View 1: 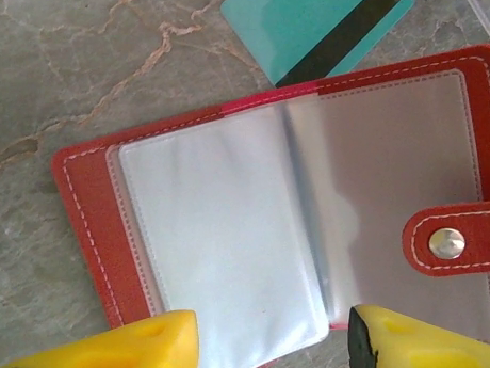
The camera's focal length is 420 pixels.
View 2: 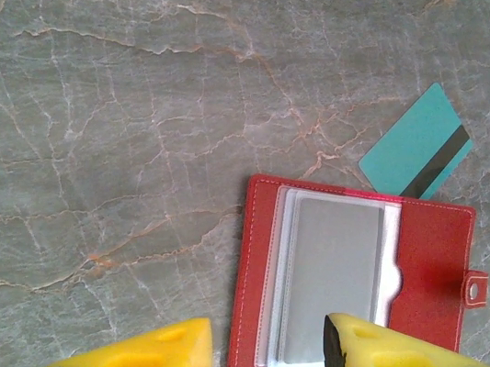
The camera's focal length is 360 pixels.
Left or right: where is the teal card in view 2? Right.
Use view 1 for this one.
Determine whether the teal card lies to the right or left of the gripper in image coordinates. Right.
